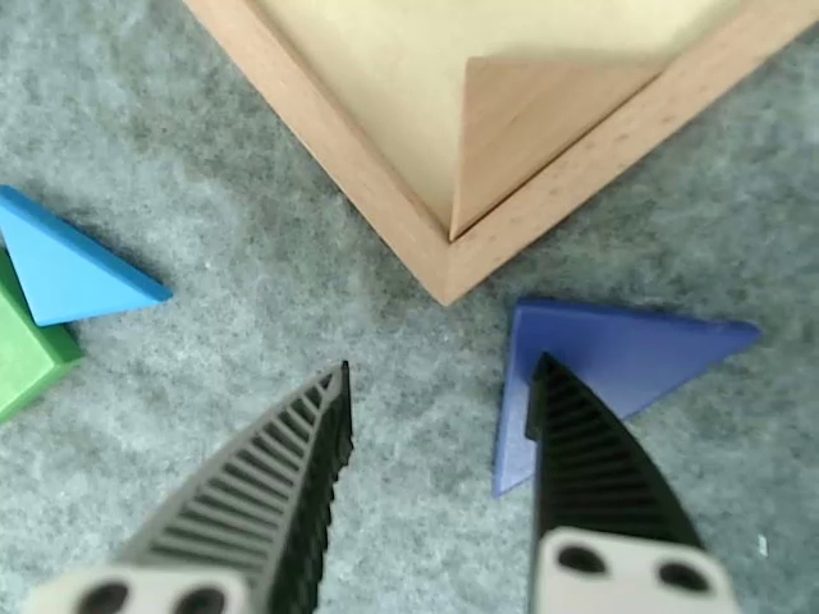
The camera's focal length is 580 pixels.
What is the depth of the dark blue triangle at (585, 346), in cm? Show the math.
Actual size ≈ 3.0 cm
Endpoints: (558, 300), (628, 416)
Apparent size = √((628 - 558)² + (416 - 300)²) = 135 px
Depth = focal length × actual size / apparent size = 580 × 3.0 / 135 = 12.9 cm
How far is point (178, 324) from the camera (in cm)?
13.7
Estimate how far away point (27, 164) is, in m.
0.131
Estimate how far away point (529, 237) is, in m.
0.113
